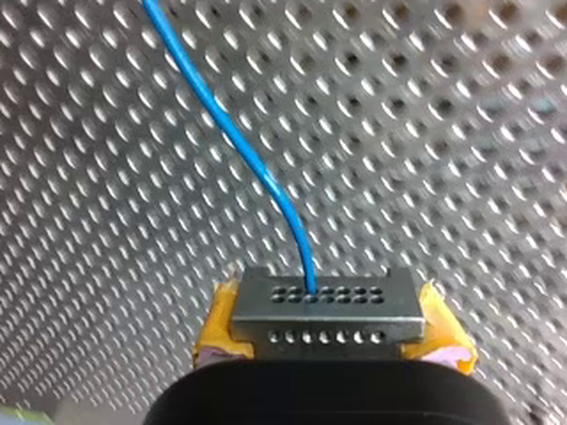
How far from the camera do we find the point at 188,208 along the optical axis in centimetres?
30.9

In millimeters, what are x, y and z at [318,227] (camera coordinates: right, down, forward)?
(19, 8, 291)

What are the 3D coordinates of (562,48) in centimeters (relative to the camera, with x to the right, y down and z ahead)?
(10.6, -6.2, 19.8)

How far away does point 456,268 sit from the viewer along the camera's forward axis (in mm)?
279

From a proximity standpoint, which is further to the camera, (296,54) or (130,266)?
(130,266)

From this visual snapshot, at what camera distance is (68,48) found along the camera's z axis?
26.5 centimetres

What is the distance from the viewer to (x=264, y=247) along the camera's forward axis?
311 millimetres

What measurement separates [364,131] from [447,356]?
0.15 meters

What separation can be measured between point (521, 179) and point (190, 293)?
0.22 meters

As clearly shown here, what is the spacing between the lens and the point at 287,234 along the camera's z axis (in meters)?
0.30

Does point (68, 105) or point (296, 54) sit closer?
point (296, 54)

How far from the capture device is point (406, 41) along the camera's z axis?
0.704 ft

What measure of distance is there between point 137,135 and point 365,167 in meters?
0.12

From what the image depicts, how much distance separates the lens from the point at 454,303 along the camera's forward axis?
0.29 m

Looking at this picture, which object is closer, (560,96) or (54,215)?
(560,96)

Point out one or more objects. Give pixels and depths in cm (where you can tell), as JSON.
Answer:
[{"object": "blue cable", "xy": [248, 156]}, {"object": "grey connector", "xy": [326, 307], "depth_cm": 11.5}]

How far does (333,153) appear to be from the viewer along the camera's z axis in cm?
25.8

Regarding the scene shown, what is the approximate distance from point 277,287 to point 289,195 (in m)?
0.16
